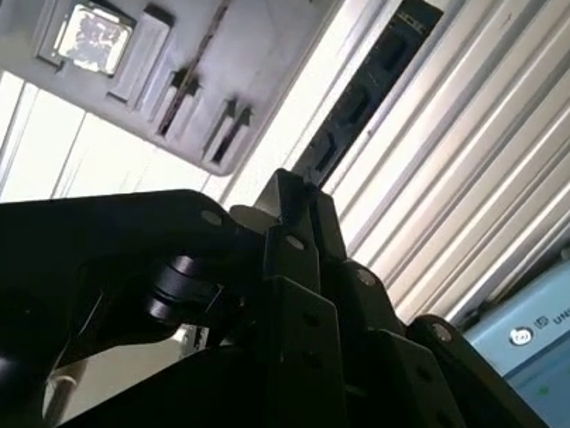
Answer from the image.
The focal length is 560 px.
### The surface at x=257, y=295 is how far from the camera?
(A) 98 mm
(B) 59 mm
A

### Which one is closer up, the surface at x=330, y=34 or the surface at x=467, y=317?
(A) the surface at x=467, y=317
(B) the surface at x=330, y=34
B

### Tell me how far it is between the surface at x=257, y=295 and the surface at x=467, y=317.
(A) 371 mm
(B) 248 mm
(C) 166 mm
A

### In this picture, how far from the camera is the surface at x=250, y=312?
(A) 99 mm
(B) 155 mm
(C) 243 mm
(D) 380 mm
A

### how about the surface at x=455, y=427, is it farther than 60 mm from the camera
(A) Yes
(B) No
A

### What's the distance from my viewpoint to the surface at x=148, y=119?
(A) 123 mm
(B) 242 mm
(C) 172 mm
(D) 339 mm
D

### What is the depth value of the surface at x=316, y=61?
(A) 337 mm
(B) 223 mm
A

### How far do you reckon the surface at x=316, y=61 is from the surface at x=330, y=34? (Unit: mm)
17 mm

